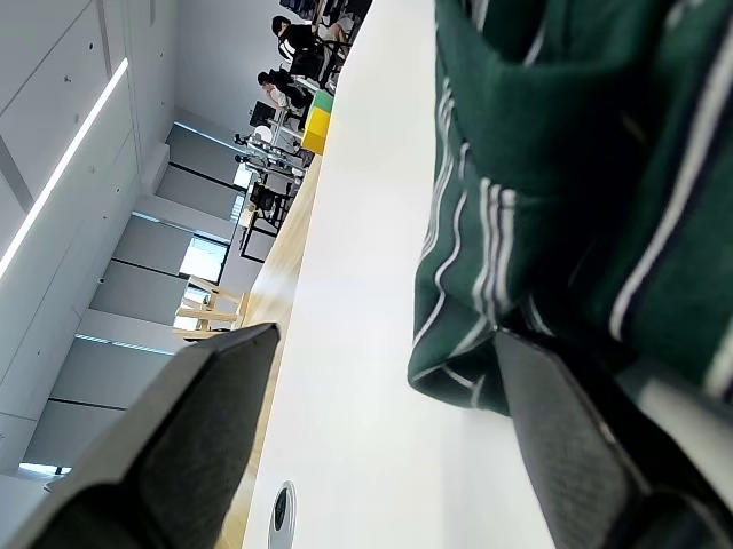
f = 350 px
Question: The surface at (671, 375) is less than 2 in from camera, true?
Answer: nope

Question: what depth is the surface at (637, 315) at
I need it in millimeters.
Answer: 65 mm

